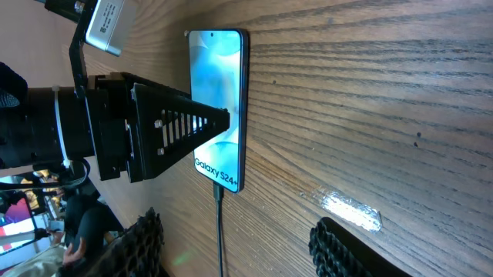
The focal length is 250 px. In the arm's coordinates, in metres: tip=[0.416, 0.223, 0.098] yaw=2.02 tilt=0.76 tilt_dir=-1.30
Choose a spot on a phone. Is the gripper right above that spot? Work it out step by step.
Phone: at (218, 46)
Where the gripper would land: (353, 155)
Gap right in the image ~ -0.124 m
Gap up in the image ~ 0.073 m
Image right, in the arm's axes = (cos(yaw), sin(yaw)) = (cos(2.02), sin(2.02)) = (-0.434, 0.901)
Image up, in the arm's axes = (-sin(yaw), cos(yaw)) = (-0.901, -0.434)
Move = gap right * image right + gap up * image up = -0.124 * (-0.434, 0.901) + 0.073 * (-0.901, -0.434) = (-0.012, -0.143) m
Goal = tip + move = (0.416, 0.223) + (-0.012, -0.143) = (0.404, 0.080) m
Length of the move = sqrt((-0.012)**2 + (-0.143)**2) = 0.144 m
Lined up (within 0.02 m)? 0.144 >= 0.02, so no
